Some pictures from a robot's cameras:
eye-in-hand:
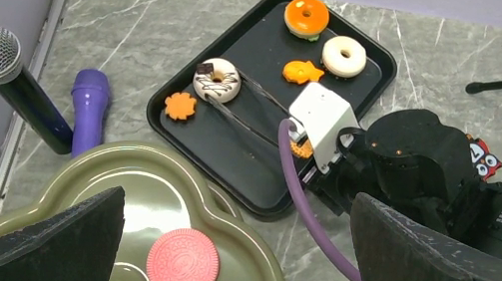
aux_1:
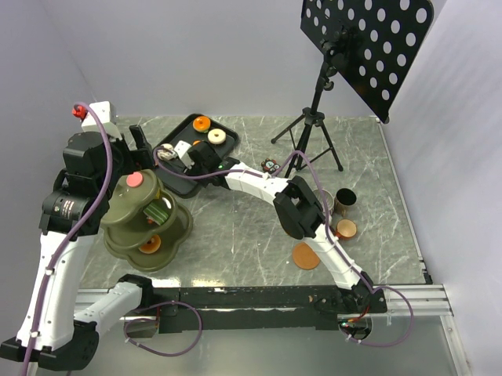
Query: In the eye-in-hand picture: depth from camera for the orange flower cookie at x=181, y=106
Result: Close to 55.0 cm.
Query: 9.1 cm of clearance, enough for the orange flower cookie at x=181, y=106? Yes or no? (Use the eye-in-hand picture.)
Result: Yes.
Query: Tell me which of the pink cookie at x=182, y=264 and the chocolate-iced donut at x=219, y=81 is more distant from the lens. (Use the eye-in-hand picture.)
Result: Farther: the chocolate-iced donut
